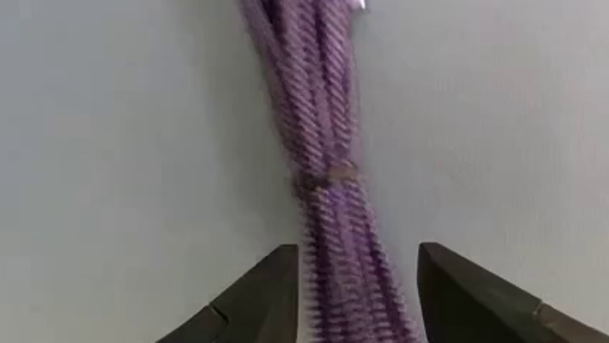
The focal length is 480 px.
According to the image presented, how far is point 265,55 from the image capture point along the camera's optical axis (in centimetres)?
11.8

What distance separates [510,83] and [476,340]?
0.064m

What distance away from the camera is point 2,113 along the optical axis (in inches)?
5.08

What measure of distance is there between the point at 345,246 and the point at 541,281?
0.048m

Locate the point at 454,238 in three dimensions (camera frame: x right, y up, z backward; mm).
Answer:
(37, -16, -115)

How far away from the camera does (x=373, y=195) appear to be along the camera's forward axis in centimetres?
11.7

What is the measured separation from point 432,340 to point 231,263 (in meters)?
0.055

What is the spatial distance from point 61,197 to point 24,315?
3.5cm

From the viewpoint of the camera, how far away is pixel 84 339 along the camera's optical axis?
0.429 ft

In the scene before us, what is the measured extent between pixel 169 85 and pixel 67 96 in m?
0.028

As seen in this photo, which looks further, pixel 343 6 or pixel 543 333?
pixel 343 6

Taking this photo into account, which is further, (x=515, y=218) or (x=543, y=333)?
(x=515, y=218)

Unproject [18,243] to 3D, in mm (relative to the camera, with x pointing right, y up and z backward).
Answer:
(-77, -19, -131)

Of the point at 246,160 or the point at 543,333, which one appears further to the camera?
the point at 246,160

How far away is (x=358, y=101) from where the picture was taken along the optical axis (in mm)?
116

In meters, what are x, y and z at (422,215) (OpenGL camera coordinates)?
(0.029, -0.011, -0.116)

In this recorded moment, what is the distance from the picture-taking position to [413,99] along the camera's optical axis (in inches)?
4.51

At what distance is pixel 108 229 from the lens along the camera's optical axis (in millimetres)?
128

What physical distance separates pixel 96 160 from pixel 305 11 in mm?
66

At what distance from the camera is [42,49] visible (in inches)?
4.98

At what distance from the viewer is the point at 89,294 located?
0.426 ft
